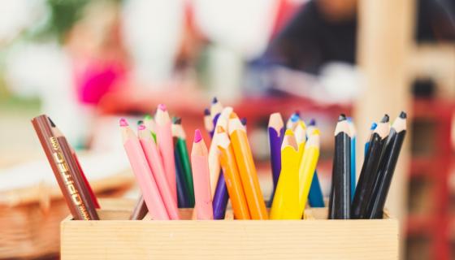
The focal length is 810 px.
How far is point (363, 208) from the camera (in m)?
0.52
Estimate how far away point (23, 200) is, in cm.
56.1
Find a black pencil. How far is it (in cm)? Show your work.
Position in the image: (387, 166)
Opposite edges: (373, 218), (403, 112)
Size in pixels = √((403 - 373)² + (218 - 112)²) = 110 px
True size ≈ 7.0 cm
Distance = focal length × true size / size in pixels = 810 × 7.0 / 110 = 51.5 cm
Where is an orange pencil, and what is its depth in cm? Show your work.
Position in the image: (247, 169)
Opposite edges: (232, 113), (260, 218)
Size in pixels = √((260 - 232)² + (218 - 113)²) = 109 px
True size ≈ 6.9 cm
Distance = focal length × true size / size in pixels = 810 × 6.9 / 109 = 51.3 cm
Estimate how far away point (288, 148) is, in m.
0.49
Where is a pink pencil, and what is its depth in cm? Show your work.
Position in the image: (143, 173)
Opposite edges: (121, 119), (161, 219)
Size in pixels = √((161 - 121)² + (219 - 119)²) = 108 px
True size ≈ 6.8 cm
Distance = focal length × true size / size in pixels = 810 × 6.8 / 108 = 51.0 cm
